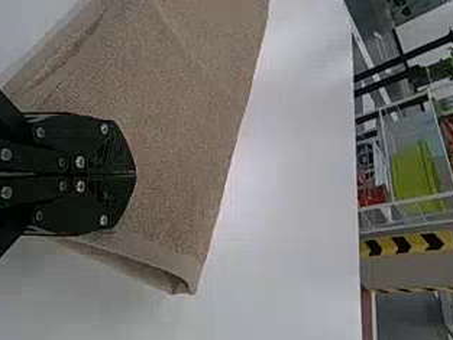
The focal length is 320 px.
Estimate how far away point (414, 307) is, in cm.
386.8
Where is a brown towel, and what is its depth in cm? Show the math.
Pixel: (145, 65)
Edges: (7, 90), (232, 150)
Span in pixels = sqrt((232 - 7)**2 + (150 - 90)**2) = 233 px
Real span ~ 17.7 cm
Distance from the camera = focal length * real span / span in pixels = 320 * 17.7 / 233 = 24.3 cm
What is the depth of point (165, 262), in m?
0.210
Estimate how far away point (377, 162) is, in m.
2.234
